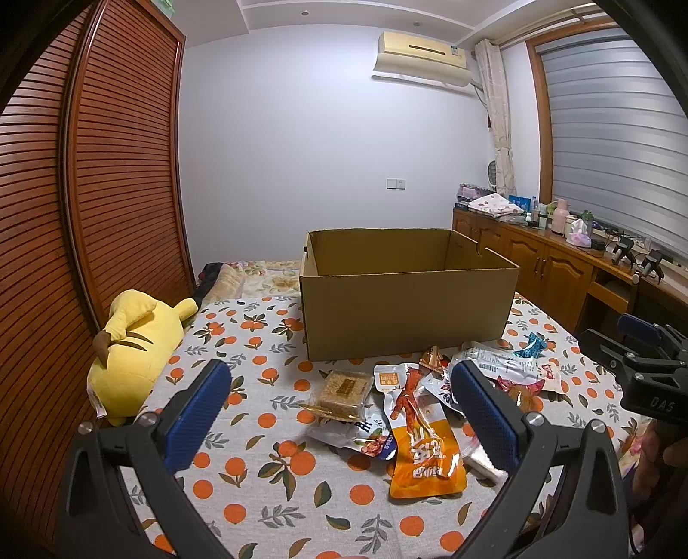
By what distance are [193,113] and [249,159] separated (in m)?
0.704

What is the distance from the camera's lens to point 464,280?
0.310m

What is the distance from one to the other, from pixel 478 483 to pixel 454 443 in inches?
1.97

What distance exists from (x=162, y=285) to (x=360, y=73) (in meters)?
2.140

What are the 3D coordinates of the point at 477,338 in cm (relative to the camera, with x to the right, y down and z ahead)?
(20.7, 8.1, 35.8)

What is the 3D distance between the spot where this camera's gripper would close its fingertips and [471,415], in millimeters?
70

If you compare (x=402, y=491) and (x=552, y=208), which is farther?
(x=552, y=208)

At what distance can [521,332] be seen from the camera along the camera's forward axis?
37.7cm

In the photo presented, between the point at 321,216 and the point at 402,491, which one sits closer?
the point at 402,491

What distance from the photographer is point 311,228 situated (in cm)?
219.5

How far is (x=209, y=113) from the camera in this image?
1.639 m

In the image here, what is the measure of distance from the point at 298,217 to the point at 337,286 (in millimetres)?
1956

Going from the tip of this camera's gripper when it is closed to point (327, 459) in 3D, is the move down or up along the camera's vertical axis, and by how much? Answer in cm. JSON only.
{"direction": "down", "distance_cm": 12.7}

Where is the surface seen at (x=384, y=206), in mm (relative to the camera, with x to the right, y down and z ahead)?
(375, -685, 2207)

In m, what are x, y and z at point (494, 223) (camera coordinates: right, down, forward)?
(1.146, -0.461, 1.701)

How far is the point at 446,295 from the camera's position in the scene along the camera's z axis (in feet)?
1.041

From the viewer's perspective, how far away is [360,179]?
6.824 ft

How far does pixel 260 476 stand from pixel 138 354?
41.2 cm

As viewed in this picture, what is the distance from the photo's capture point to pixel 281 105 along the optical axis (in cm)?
172.5

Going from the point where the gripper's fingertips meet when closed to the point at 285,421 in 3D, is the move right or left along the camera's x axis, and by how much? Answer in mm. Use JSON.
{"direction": "left", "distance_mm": 59}

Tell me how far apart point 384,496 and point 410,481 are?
0.026 meters

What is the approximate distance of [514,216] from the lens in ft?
5.312

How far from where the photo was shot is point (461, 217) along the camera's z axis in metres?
2.158

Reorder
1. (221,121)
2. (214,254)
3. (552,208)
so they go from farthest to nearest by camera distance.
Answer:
(214,254) → (221,121) → (552,208)

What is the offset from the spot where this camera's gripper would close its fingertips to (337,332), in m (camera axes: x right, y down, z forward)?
(-0.004, 0.024, 0.196)

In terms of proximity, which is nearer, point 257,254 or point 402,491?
point 402,491

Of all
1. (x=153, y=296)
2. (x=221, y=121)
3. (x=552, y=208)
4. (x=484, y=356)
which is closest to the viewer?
(x=484, y=356)
